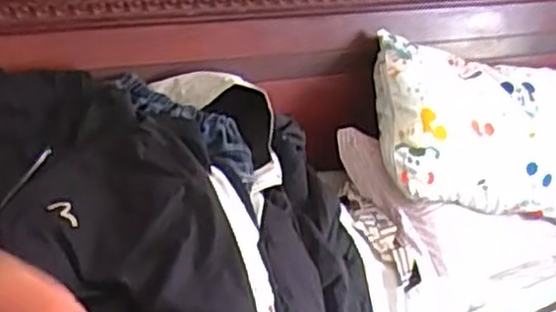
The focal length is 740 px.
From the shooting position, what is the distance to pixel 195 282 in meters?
1.030

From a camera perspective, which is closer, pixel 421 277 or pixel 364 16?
pixel 421 277

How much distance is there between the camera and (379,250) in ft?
4.854

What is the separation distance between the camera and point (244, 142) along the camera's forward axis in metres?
1.370

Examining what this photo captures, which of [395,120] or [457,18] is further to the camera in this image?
[457,18]

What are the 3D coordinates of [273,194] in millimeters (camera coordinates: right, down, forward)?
(-9, 68, 1318)

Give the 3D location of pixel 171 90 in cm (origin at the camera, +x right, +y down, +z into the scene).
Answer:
(-20.7, -12.8, 144.1)

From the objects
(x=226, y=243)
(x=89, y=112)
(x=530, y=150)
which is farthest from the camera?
(x=530, y=150)

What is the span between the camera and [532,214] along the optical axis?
1.758m

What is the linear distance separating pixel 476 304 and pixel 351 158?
40.5 cm

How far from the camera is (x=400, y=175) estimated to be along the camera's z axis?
1.553 m

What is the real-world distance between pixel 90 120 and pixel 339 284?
52.6 cm

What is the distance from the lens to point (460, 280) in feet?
5.072

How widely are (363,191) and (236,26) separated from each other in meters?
0.450

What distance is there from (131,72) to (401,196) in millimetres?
610

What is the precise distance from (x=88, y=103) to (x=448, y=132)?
0.736 metres

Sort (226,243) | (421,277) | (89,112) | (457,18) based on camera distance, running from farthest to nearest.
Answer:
(457,18)
(421,277)
(89,112)
(226,243)

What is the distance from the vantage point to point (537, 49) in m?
2.088

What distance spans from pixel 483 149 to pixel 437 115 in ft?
0.425

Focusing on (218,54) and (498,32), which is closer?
(218,54)

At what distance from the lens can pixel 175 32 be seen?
1.519m

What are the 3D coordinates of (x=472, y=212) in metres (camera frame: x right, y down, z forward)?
(0.426, 0.123, 1.653)

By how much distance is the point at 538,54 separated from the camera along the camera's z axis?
2.092 meters
